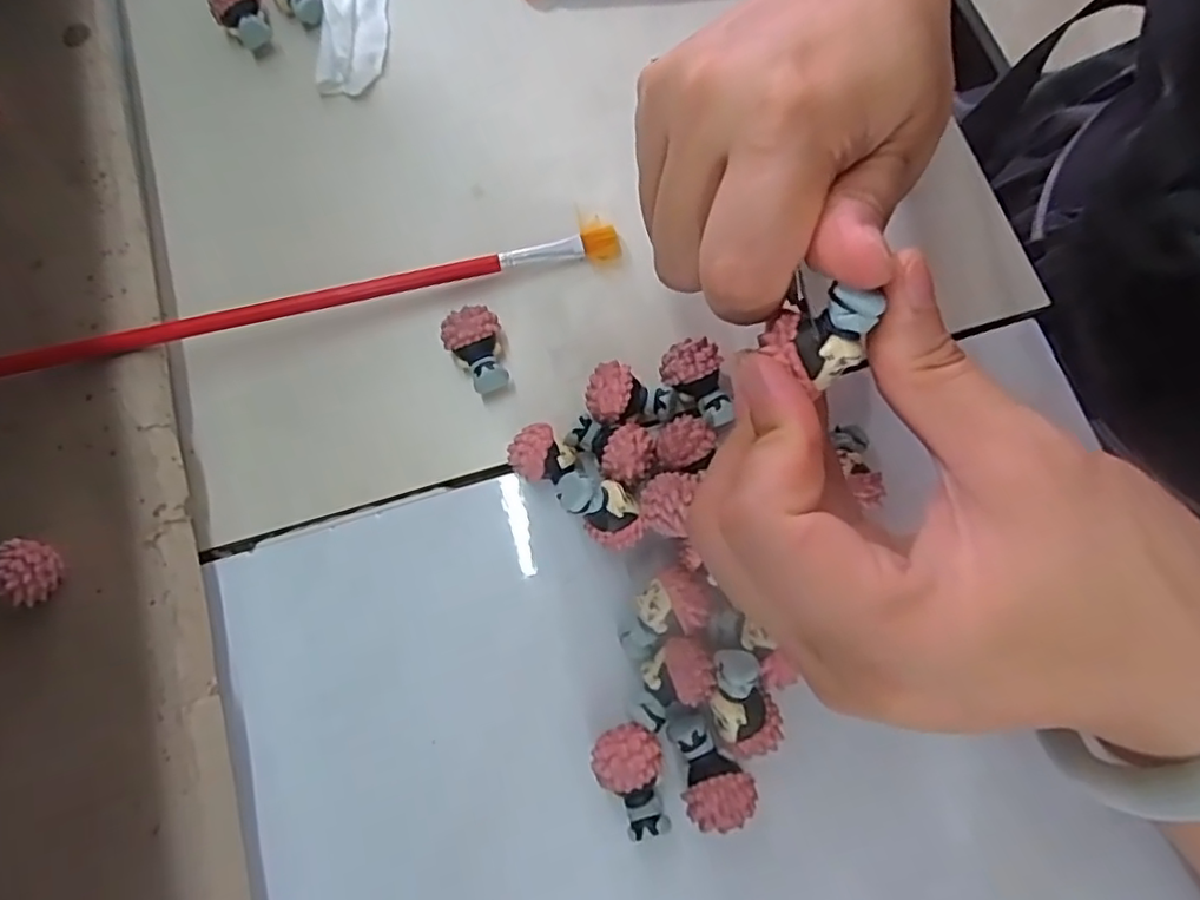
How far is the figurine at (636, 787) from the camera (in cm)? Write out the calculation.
Endpoints: (615, 726), (652, 837)
Real span ≈ 3.4 cm
Span in pixels = √((652 − 615)² + (837 − 726)²) = 117 px
Focal length ≈ 690 px
Depth = focal length × real span ÷ span in pixels = 690 × 3.4 ÷ 117 = 20.1 cm
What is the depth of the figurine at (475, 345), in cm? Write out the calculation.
Endpoints: (462, 307), (493, 396)
Real span ≈ 3.2 cm
Span in pixels = √((493 − 462)² + (396 − 307)²) = 94 px
Depth = focal length × real span ÷ span in pixels = 690 × 3.2 ÷ 94 = 23.5 cm
